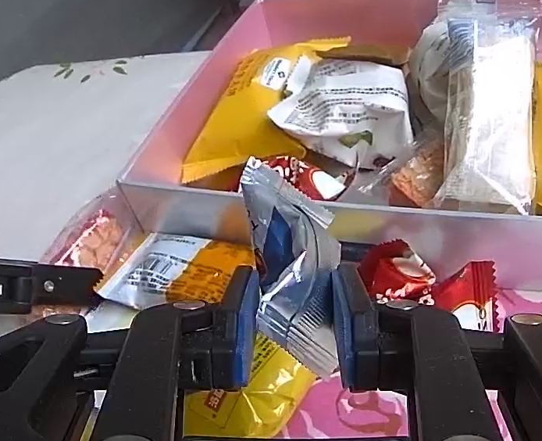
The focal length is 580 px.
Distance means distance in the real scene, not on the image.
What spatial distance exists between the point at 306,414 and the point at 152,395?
0.16 metres

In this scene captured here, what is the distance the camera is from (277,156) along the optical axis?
29.4cm

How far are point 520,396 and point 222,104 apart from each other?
264mm

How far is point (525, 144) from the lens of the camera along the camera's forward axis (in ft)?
0.76

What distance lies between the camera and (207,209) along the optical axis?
267mm

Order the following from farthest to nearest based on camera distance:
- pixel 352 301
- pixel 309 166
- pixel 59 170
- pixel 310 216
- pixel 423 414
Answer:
pixel 59 170, pixel 309 166, pixel 310 216, pixel 352 301, pixel 423 414

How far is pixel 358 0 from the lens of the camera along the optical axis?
366 millimetres

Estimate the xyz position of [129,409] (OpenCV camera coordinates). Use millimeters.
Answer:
(-18, 24, 69)

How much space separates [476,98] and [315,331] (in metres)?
0.15

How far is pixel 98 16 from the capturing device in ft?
2.56

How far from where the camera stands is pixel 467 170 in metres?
0.23

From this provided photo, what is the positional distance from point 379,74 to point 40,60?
54.2cm

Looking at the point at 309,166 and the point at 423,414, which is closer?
the point at 423,414

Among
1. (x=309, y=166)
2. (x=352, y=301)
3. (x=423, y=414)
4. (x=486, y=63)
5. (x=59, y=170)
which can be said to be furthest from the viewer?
(x=59, y=170)

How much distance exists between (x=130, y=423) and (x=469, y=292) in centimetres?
16.4

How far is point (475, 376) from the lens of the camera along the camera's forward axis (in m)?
0.07

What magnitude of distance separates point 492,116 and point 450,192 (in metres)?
0.04

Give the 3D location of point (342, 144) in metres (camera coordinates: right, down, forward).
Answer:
(0.035, -0.037, 0.286)

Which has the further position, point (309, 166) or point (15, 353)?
point (309, 166)

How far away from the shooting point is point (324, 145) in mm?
285

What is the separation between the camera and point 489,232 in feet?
0.70

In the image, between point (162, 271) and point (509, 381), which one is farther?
point (162, 271)

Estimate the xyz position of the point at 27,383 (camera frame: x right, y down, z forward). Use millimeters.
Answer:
(-33, 23, 73)
